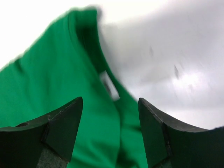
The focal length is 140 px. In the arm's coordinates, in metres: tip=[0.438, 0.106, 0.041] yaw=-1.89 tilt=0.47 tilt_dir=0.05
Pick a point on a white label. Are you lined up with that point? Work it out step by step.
White label: at (110, 85)
Going straight down, the gripper lands at: (113, 92)
Error right in the picture ~ -0.003 m
Error up in the picture ~ 0.007 m
Picture right, in the arm's axes = (cos(yaw), sin(yaw)) = (cos(-1.89), sin(-1.89)) = (-0.314, -0.949)
Picture up, in the arm's axes = (-sin(yaw), cos(yaw)) = (0.949, -0.314)
Move = error right * picture right + error up * picture up = -0.003 * (-0.314, -0.949) + 0.007 * (0.949, -0.314) = (0.008, 0.001) m
New position = tip + move = (0.438, 0.106) + (0.008, 0.001) = (0.446, 0.107) m
Length of the move = sqrt(0.008**2 + 0.001**2) = 0.008 m
Lined up (within 0.02 m)? 0.008 < 0.02, so yes
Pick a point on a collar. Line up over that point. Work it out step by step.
Collar: at (88, 38)
Going straight down, the gripper lands at: (113, 92)
Error right in the picture ~ -0.027 m
Error up in the picture ~ 0.062 m
Picture right, in the arm's axes = (cos(yaw), sin(yaw)) = (cos(-1.89), sin(-1.89)) = (-0.314, -0.949)
Picture up, in the arm's axes = (-sin(yaw), cos(yaw)) = (0.949, -0.314)
Move = error right * picture right + error up * picture up = -0.027 * (-0.314, -0.949) + 0.062 * (0.949, -0.314) = (0.067, 0.006) m
New position = tip + move = (0.438, 0.106) + (0.067, 0.006) = (0.505, 0.112) m
Length of the move = sqrt(0.067**2 + 0.006**2) = 0.067 m
Lined up before moving (within 0.02 m)? 0.067 >= 0.02, so no
